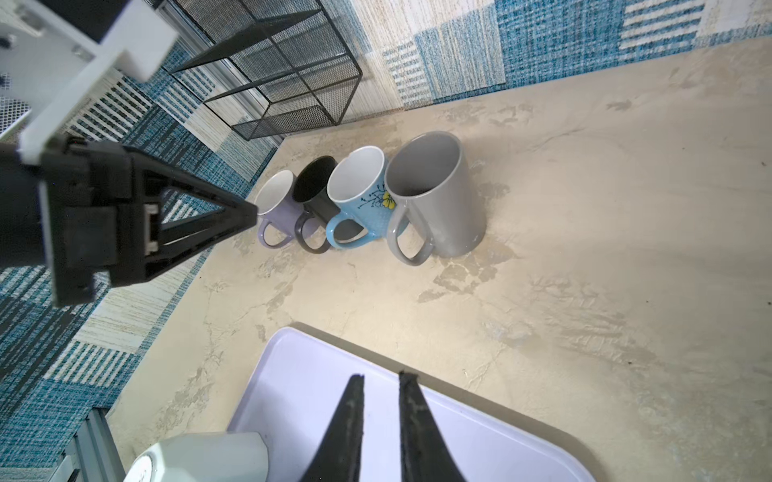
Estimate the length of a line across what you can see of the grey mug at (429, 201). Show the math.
Physical span ≈ 13.0 cm
Edges: (414, 138), (443, 257)
Apparent span = √((443 - 414)² + (257 - 138)²) = 122 px
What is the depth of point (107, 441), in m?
0.49
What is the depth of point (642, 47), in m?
0.34
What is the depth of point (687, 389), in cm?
18.7
